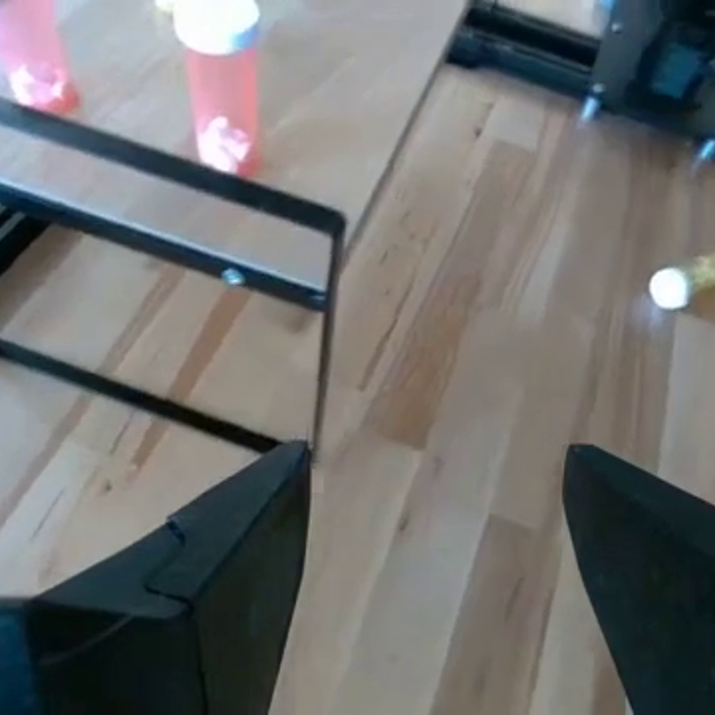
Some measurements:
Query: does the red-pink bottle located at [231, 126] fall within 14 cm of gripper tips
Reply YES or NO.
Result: NO
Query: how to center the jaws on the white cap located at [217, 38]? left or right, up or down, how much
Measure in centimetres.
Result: 6.6 to the left, 8.3 up
